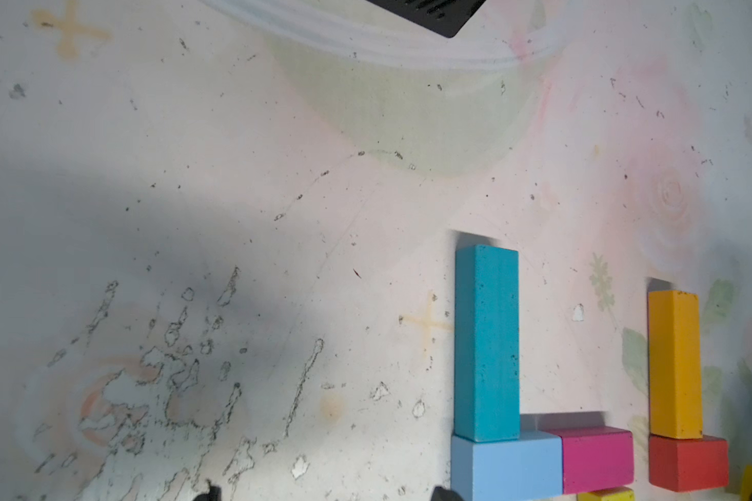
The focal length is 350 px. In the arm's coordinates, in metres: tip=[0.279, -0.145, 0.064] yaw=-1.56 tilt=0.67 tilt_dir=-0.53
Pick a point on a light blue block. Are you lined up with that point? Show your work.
Light blue block: at (504, 468)
Going straight down, the gripper lands at: (280, 434)
Error right in the image ≈ 0.104 m
Error up in the image ≈ -0.021 m
Image right, in the arm's axes = (cos(yaw), sin(yaw)) = (cos(-1.56), sin(-1.56)) = (0.011, -1.000)
Image up, in the arm's axes = (-sin(yaw), cos(yaw)) = (1.000, 0.011)
Move = error right × image right + error up × image up = 0.104 × (0.011, -1.000) + (-0.021) × (1.000, 0.011) = (-0.020, -0.104) m
Goal = tip + move = (0.279, -0.145) + (-0.020, -0.104) = (0.259, -0.249) m
Length of the move = √((-0.020)² + (-0.104)²) = 0.106 m
Lined up (within 0.02 m)? 0.106 ≥ 0.02, so no
